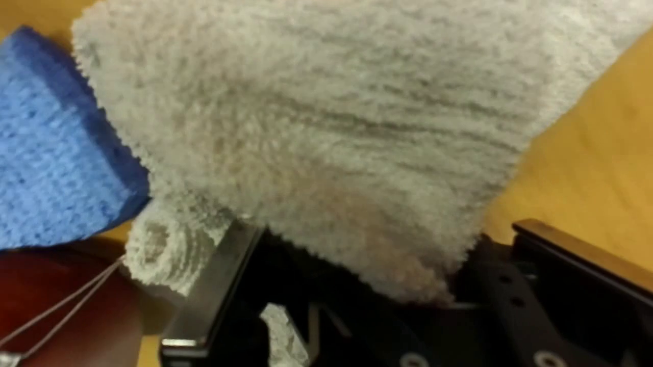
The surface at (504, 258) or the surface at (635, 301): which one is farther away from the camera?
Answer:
The surface at (504, 258).
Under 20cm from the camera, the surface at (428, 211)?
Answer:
Yes.
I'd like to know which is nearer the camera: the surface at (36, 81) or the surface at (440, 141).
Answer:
The surface at (440, 141).
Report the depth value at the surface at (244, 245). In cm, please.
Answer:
Roughly 11.0cm.
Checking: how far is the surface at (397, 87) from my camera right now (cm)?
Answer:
Roughly 9.4cm.
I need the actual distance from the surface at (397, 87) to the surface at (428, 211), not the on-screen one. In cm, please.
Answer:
Roughly 3.4cm.
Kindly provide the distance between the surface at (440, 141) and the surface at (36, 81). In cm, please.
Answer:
Roughly 13.5cm.
